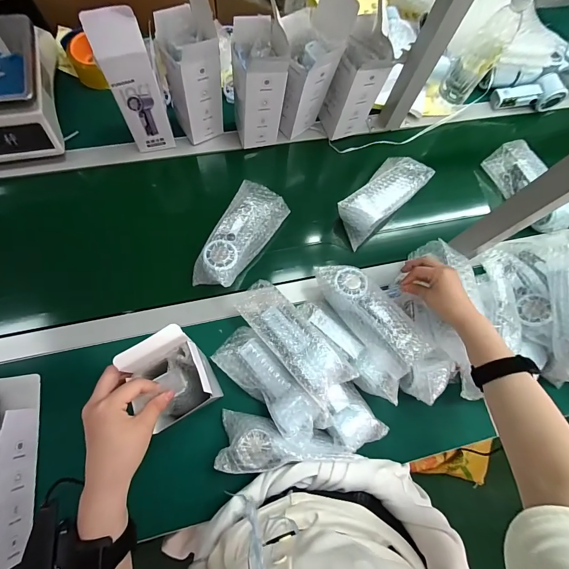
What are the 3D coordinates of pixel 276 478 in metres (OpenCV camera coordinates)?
(-0.013, 0.281, 0.452)

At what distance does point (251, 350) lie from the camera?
1.653 ft

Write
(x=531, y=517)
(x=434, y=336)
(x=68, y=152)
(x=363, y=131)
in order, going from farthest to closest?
(x=363, y=131)
(x=68, y=152)
(x=434, y=336)
(x=531, y=517)

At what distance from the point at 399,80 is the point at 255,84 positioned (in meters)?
0.294

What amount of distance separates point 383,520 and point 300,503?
4.37 inches

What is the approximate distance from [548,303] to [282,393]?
0.448 meters

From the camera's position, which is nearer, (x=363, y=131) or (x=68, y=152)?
(x=68, y=152)

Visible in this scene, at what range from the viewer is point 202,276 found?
557 millimetres

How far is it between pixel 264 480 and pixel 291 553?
0.199 meters

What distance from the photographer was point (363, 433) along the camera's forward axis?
47.3 cm

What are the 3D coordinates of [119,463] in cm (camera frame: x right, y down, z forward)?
(-15.3, 16.6, 28.6)

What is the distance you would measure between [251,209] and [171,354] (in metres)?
0.321

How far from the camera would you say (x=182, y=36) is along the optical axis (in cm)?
51.4

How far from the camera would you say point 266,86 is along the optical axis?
1.804 feet

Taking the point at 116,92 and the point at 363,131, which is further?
the point at 363,131

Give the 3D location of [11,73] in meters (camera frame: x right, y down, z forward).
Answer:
(-0.451, -0.347, 0.527)

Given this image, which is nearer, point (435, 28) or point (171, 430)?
point (171, 430)

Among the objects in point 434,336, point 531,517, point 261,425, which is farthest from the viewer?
point 434,336

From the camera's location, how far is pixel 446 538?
1.230 feet

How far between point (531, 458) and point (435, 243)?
34.1 centimetres

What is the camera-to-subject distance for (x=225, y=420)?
0.487 meters

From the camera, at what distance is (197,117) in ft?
1.984

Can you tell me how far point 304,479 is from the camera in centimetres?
44.8
